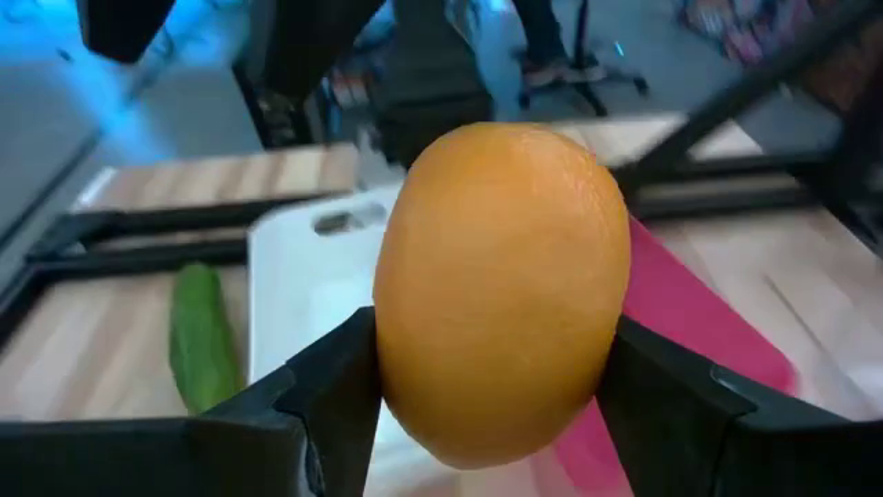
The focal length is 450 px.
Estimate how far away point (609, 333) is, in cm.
8.7
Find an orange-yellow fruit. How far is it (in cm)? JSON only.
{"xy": [501, 280], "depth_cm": 7.8}
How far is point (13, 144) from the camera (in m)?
2.345
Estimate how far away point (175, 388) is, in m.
0.324
